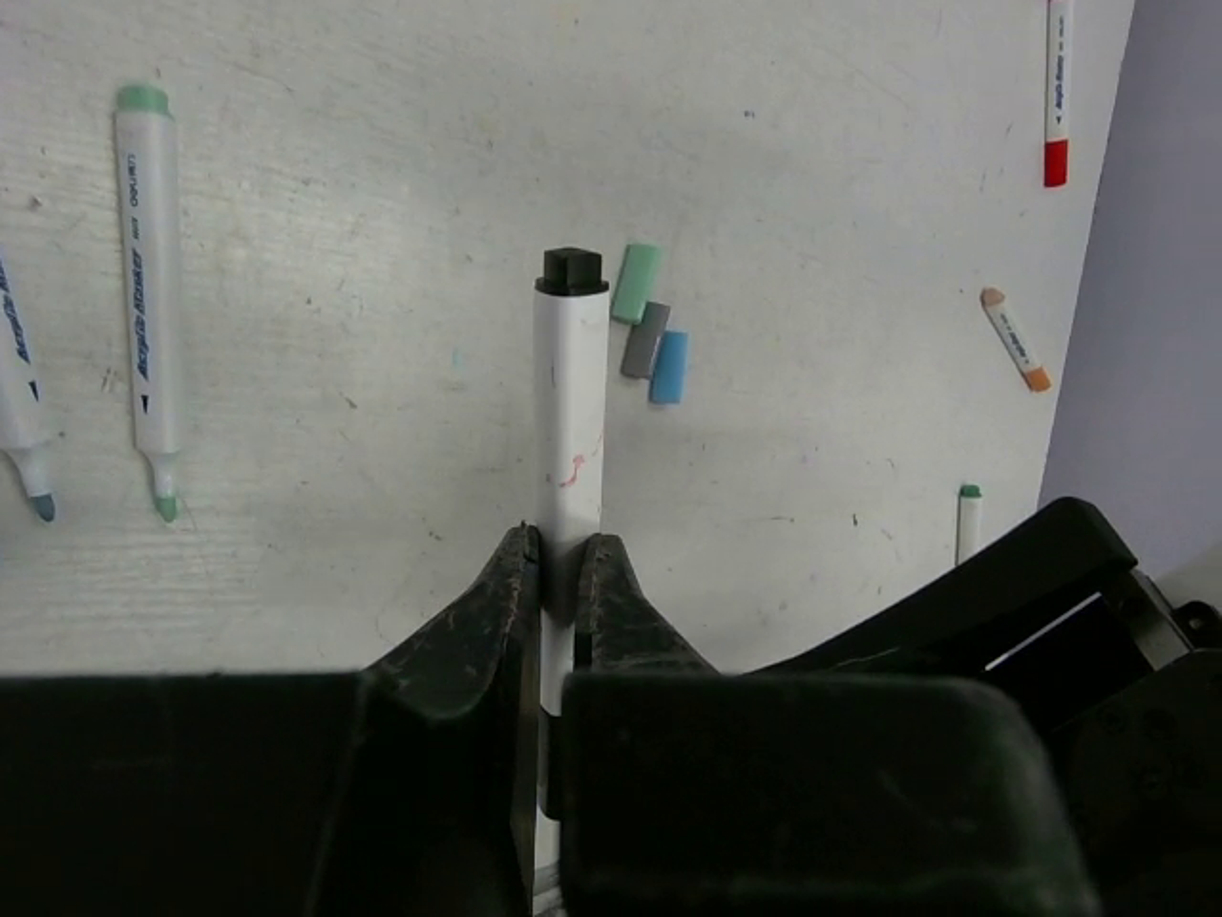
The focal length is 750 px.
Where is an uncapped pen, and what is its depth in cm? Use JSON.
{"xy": [147, 287], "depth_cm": 19.1}
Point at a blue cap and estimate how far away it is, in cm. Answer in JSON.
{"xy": [669, 367], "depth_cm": 31.4}
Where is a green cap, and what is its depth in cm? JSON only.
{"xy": [636, 283], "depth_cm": 29.6}
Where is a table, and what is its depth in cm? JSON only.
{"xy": [382, 153], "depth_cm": 23.2}
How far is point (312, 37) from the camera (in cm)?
21.3
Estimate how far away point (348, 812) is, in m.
0.039
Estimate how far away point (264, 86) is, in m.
0.208
